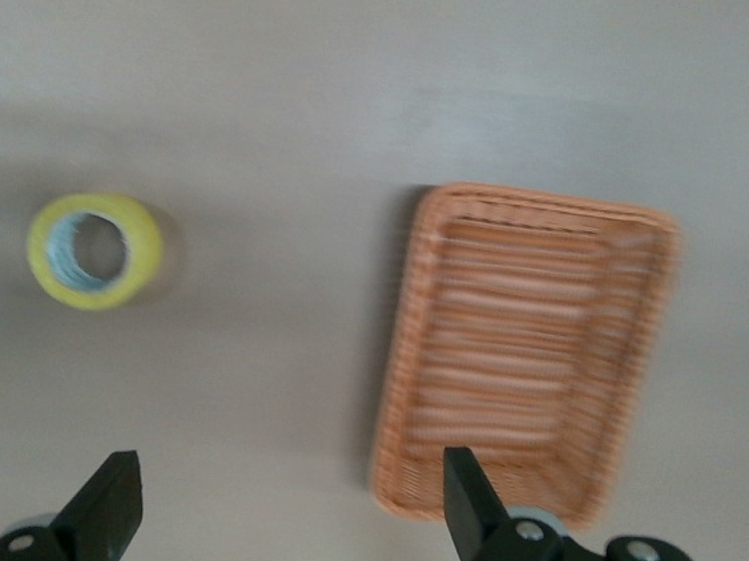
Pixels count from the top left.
**Is the brown basket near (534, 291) to your left, gripper-wise? (yes/no)**
No

**I want to know the distance between the gripper fingertips and the tape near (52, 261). Measure in inches.**
About 16.2 inches

**How far ahead of the fingertips, along the approach axis, is the brown basket? Measure in inches.**
About 14.5 inches

